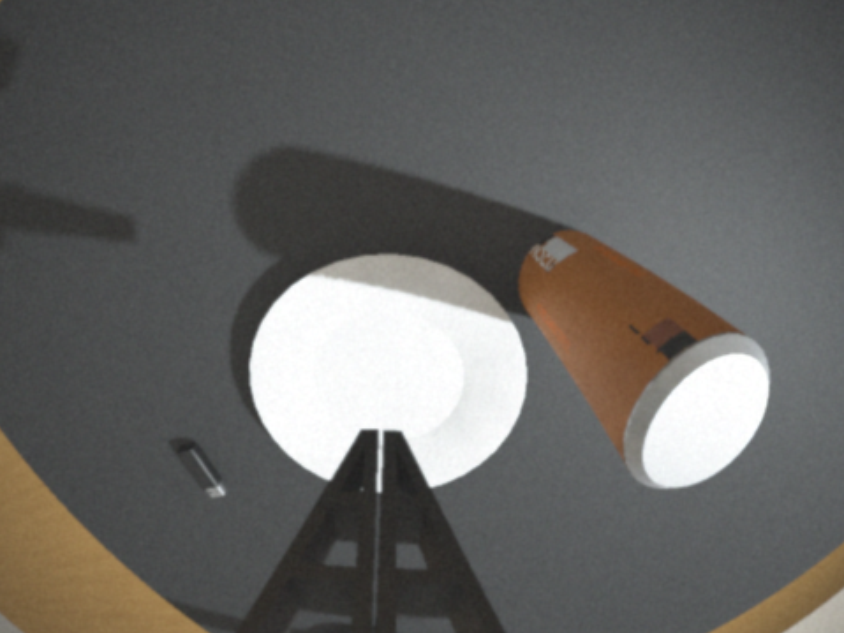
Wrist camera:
Prompt: Identify the one nearer the gripper fingertips: the can at [645, 358] or the plug at [201, 469].
Response: The can

Prompt: whats the distance to the plate at [388, 365] from the gripper fingers
Give it in inches.
Response: 5.1 inches

Prompt: In the wrist cam, what up/down offset separates the end effector's pointing axis from the spot at [688, 126], in inches?
Response: 3.7 inches up

